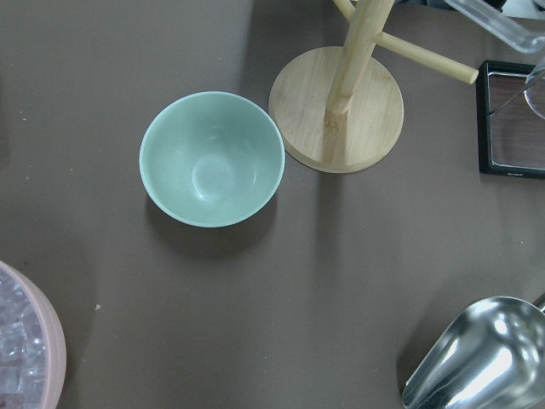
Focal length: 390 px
> Is the spot at pixel x=110, y=273 in front of the spot at pixel x=161, y=54, as seen from the camera?
A. Yes
B. No
A. Yes
> Depth to the spot at pixel x=226, y=89, please.
A. 44.4 centimetres
B. 68.4 centimetres
C. 105.4 centimetres
A. 44.4 centimetres
> Please estimate how far the spot at pixel x=226, y=89 lies from the spot at pixel x=161, y=54.
A. 6.2 centimetres
B. 8.7 centimetres
B. 8.7 centimetres
> Estimate depth: the spot at pixel x=25, y=164.
A. 41.6 centimetres
B. 25.1 centimetres
C. 15.2 centimetres
D. 68.8 centimetres
A. 41.6 centimetres
> From where this photo was taken, how far away is the spot at pixel x=266, y=219?
A. 73.8 centimetres
B. 22.7 centimetres
C. 40.9 centimetres
D. 12.6 centimetres
C. 40.9 centimetres
> How far is the spot at pixel x=133, y=227 to the spot at pixel x=134, y=60?
A. 27.6 centimetres
B. 19.4 centimetres
C. 39.1 centimetres
B. 19.4 centimetres
> What is the distance between the camera and the spot at pixel x=133, y=227?
A. 40.3 centimetres
B. 75.8 centimetres
C. 21.4 centimetres
D. 142.8 centimetres
A. 40.3 centimetres
> Estimate the camera's range to the spot at pixel x=134, y=60.
A. 45.0 centimetres
B. 89.4 centimetres
A. 45.0 centimetres
